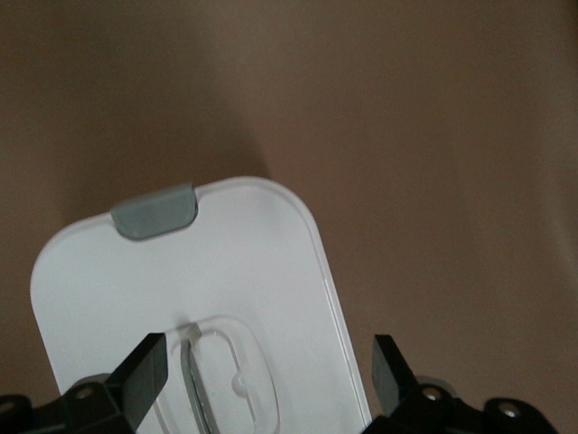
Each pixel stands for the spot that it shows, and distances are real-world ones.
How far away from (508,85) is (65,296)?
531mm

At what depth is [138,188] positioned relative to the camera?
415 mm

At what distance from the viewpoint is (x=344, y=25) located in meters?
0.423

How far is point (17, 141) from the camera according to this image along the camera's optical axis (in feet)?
1.329

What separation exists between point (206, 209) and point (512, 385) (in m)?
0.458

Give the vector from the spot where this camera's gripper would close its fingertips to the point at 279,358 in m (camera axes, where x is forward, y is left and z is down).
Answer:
(0.117, 0.000, 0.048)

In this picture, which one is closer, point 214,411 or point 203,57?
point 214,411

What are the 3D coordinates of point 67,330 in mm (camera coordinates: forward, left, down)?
(268, 174, 85)

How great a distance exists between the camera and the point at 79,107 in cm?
40.8

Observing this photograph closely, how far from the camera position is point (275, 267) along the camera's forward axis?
27.5 cm

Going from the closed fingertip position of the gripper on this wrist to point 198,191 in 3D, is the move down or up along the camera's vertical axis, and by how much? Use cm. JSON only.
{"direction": "up", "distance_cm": 8.5}

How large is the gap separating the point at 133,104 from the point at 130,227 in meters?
0.216

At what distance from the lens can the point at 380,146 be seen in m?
0.431

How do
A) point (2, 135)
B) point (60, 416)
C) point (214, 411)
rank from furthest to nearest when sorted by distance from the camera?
point (2, 135)
point (214, 411)
point (60, 416)

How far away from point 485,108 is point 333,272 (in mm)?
282

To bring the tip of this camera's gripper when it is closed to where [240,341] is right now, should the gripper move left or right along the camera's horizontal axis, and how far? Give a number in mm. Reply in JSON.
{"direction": "left", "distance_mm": 31}

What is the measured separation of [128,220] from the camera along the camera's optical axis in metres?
0.262

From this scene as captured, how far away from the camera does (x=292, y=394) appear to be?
28.3 cm

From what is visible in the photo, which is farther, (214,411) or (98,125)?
(98,125)

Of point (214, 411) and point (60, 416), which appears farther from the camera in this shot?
point (214, 411)

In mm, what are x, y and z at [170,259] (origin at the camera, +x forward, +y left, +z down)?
(269, 94, 29)

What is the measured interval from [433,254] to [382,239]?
68mm

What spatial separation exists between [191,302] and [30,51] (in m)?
0.366

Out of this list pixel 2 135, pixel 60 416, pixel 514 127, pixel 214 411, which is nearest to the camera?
pixel 60 416

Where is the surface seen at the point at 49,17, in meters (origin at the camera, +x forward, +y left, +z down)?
(0.402, 0.281, -0.235)

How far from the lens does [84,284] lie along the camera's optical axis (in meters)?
0.266

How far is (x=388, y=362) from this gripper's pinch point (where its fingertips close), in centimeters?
6.1
